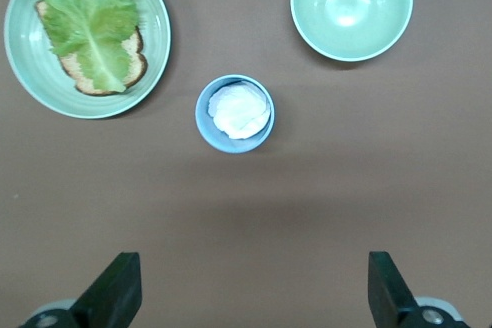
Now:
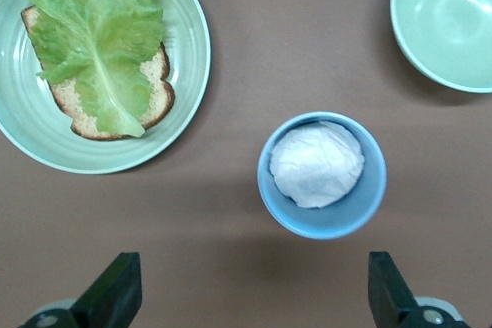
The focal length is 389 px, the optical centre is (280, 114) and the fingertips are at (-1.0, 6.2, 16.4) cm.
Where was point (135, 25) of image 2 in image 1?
[116, 14]
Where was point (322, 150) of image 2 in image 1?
[245, 100]
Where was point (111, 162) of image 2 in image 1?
[104, 110]
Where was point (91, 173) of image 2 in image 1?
[90, 118]
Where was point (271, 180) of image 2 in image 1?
[210, 120]
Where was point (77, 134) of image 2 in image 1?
[79, 91]
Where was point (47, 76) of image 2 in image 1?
[56, 51]
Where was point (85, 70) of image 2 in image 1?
[83, 46]
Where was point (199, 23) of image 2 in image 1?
[162, 12]
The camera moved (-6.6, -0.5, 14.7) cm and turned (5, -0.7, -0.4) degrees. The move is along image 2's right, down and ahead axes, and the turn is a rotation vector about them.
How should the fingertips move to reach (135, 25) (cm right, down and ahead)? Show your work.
In image 1: (116, 14)
Lens distortion: small
With the camera's turn undone = (116, 14) rotated by (-5, 0.7, 0.4) degrees = (125, 49)
Disparity in y = 49 - 25 = 24 px
Pixels from centre = 49 - 114 = -65 px
Depth = (focal length * move down - pixels from centre * move ahead) / disparity = (389 * (-0.5) - (-65) * 14.7) / 24 = (-194.5 - (-955.5)) / 24 = 761 / 24 = 31.7 cm
Right of the camera = (x - centre x) * depth / focal length = (135 - 280) * 31.7 / 389 = -11.8 cm
Down from the camera = (y - centre y) * depth / focal length = (25 - 114) * 31.7 / 389 = -7.3 cm
From the fingertips = (right, down, depth) - fingertips = (-11.8, -7.3, 31.7) - (-1.0, 6.2, 16.4) = (-10.8, -13.5, 15.3) cm
Would closing now pinch that exact spot? no
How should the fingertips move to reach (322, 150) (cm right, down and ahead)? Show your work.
In image 1: (245, 100)
Lens distortion: small
With the camera's turn undone = (245, 100) rotated by (-5, 0.7, 0.4) degrees = (250, 134)
Disparity in x = 250 - 322 = -72 px
Pixels from centre = 250 - 280 = -30 px
Depth = (focal length * move right - pixels from centre * move ahead) / disparity = (389 * (-6.6) - (-30) * 14.7) / (-72) = (-2567.4 - (-441)) / (-72) = -2126.4 / (-72) = 29.5 cm
Right of the camera = (x - centre x) * depth / focal length = (322 - 280) * 29.5 / 389 = 3.2 cm
Down from the camera = (y - centre y) * depth / focal length = (150 - 114) * 29.5 / 389 = 2.7 cm
From the fingertips = (right, down, depth) - fingertips = (3.2, 2.7, 29.5) - (-1.0, 6.2, 16.4) = (4.2, -3.5, 13.1) cm
Would closing now pinch that exact spot? no
